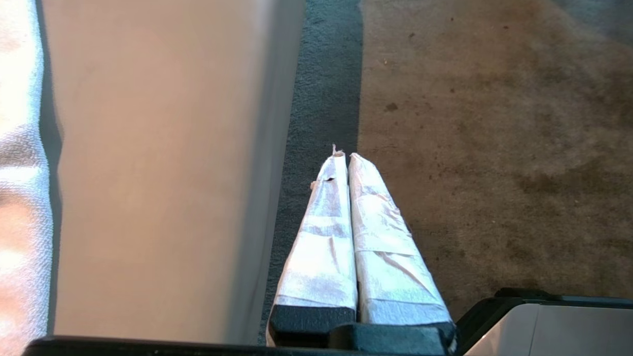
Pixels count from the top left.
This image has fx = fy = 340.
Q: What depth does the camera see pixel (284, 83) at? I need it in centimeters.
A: 35.1
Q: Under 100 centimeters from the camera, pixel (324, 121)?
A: Yes.
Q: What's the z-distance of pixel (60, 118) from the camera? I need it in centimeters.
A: 23.3
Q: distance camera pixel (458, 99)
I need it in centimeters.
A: 71.2
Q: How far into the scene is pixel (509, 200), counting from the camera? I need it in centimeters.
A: 65.5
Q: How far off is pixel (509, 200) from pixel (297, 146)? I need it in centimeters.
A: 43.5
